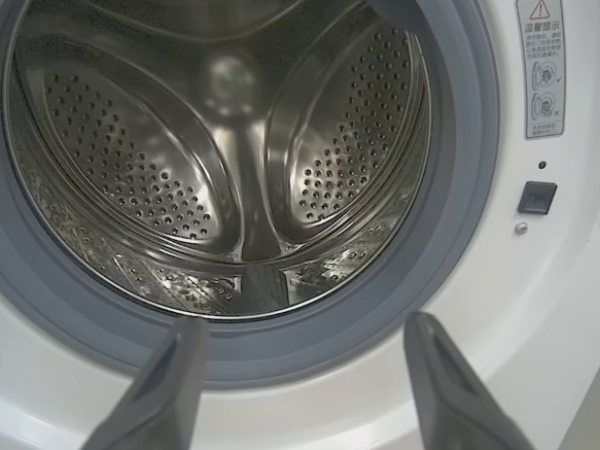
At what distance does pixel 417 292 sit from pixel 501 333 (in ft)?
0.248

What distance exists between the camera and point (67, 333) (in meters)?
0.326

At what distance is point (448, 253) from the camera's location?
0.332m

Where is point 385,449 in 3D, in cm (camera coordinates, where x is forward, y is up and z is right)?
(38.2, -17.7, 6.8)

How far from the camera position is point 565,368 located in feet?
1.206

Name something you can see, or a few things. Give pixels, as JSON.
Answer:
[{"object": "drum", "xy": [222, 103]}]

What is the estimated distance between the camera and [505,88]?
29.0 centimetres

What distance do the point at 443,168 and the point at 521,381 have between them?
0.180 meters

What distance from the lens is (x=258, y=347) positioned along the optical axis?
1.215 ft

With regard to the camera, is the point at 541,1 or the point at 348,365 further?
the point at 348,365

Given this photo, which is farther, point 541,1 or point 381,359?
point 381,359

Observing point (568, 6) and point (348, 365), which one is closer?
point (568, 6)

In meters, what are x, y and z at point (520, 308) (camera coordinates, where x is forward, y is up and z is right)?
(0.354, -0.061, 0.159)

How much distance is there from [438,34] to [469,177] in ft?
0.290

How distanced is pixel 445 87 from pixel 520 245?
4.88 inches

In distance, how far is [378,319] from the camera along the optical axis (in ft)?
1.153

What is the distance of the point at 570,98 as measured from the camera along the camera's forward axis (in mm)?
295

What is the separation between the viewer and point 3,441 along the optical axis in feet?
1.106
